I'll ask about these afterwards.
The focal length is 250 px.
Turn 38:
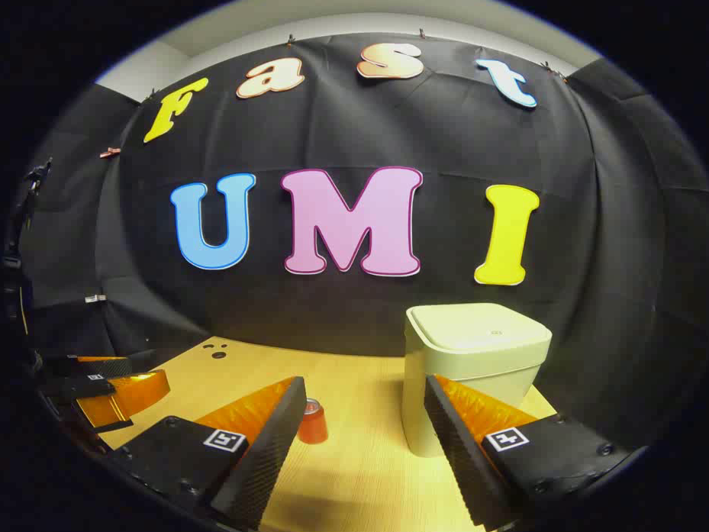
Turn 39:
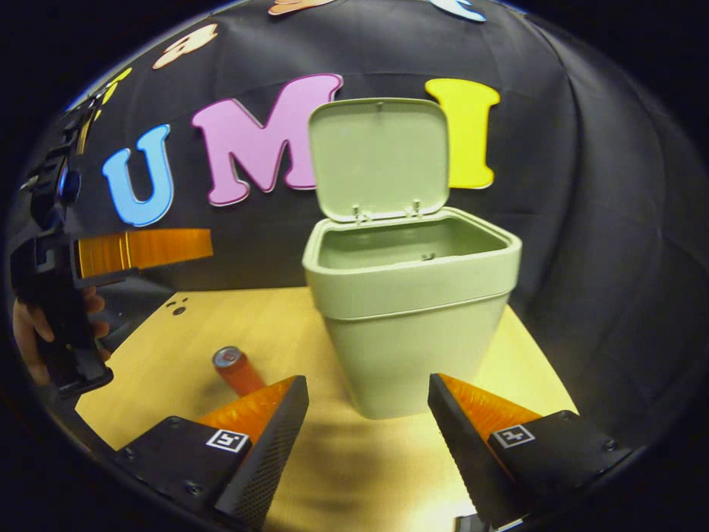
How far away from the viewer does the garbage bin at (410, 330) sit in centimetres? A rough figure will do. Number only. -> 21
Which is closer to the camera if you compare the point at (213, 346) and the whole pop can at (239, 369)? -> whole pop can at (239, 369)
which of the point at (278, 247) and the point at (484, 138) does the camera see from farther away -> point at (278, 247)
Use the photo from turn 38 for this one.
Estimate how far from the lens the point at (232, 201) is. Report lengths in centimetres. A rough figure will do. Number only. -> 60
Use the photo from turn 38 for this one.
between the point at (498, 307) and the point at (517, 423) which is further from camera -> point at (498, 307)
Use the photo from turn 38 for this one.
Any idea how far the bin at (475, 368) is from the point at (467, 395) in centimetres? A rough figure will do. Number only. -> 17
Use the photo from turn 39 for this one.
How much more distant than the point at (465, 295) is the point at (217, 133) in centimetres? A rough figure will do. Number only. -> 21
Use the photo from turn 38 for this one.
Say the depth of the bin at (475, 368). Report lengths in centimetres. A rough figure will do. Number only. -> 25
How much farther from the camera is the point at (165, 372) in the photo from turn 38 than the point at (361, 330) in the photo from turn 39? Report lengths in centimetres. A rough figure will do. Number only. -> 31
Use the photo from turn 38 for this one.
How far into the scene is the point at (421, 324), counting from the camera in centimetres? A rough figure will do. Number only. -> 35
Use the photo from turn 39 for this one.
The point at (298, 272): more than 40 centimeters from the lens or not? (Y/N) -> Y
